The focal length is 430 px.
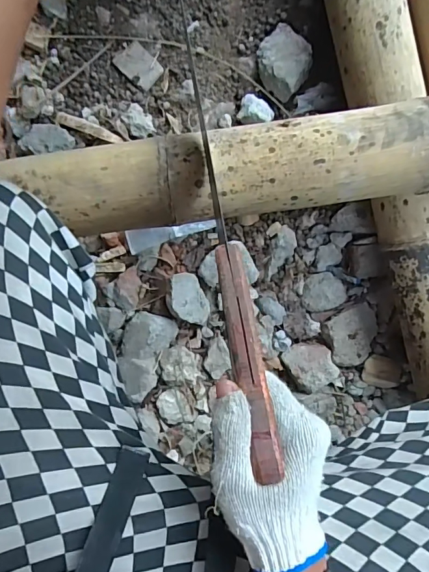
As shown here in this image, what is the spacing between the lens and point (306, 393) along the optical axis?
2.188 feet

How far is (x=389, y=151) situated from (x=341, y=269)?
0.242m

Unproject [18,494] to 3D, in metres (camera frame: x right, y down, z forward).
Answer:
(-0.146, 0.155, 0.320)

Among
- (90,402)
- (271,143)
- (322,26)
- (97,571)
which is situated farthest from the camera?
(322,26)

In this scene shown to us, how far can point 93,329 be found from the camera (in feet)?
1.336

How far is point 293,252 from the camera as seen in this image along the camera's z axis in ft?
2.103

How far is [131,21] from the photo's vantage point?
625mm

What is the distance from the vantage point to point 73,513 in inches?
13.05

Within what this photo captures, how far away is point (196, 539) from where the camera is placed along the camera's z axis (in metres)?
0.357

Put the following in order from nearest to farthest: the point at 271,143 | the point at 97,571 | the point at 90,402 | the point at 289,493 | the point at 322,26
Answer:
the point at 289,493 → the point at 97,571 → the point at 90,402 → the point at 271,143 → the point at 322,26

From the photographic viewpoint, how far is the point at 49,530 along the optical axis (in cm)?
32.4

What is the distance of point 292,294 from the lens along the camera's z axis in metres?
0.655

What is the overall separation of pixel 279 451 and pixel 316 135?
12.04 inches

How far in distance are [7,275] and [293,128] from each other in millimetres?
306

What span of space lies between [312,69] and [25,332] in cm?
52.4

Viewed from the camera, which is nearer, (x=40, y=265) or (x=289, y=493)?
(x=289, y=493)

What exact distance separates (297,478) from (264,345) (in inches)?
14.89

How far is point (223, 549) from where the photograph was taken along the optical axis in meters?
0.349

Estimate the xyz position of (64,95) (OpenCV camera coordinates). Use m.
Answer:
(-0.218, -0.277, 0.627)

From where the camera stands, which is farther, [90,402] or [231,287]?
[90,402]

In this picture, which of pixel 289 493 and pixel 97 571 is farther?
pixel 97 571

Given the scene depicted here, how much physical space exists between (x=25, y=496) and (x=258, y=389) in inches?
7.60

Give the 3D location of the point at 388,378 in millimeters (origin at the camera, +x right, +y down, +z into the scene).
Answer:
(265, 141, 655)
